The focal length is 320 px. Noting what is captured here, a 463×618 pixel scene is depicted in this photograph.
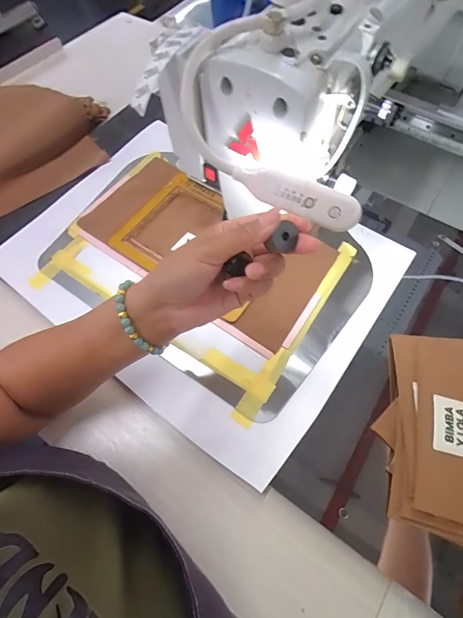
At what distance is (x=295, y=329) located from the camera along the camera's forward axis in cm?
41.6

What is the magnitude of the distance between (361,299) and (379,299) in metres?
0.02

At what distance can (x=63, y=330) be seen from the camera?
0.31 meters

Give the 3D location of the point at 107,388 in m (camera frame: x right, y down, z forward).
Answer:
(-0.152, 0.097, 0.392)

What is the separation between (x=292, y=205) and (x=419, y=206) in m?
0.36

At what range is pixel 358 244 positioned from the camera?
0.47 m

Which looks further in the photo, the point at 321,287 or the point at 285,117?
the point at 321,287

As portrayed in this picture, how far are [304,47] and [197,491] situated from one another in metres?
0.42

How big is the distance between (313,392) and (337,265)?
18.3 centimetres

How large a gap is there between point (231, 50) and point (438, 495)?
44.3cm

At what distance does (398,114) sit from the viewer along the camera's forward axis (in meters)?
0.53

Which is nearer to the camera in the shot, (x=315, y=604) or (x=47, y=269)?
(x=315, y=604)

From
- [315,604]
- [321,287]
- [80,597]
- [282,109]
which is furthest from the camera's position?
[321,287]

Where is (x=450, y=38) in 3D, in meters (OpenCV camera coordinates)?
(0.392, -0.483, 0.575)

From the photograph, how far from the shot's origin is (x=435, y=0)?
348mm

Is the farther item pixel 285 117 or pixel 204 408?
pixel 204 408

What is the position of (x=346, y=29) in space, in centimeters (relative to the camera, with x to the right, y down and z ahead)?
(9.0, -22.0, 25.3)

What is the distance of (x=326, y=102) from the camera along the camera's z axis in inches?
10.35

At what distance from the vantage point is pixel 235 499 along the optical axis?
351mm

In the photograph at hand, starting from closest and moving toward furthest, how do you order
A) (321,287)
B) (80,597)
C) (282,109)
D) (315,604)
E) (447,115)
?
(80,597)
(282,109)
(315,604)
(321,287)
(447,115)

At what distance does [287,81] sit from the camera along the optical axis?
23.3cm

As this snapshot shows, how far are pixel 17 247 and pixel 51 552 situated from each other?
449 mm

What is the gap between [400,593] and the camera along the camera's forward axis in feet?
1.04
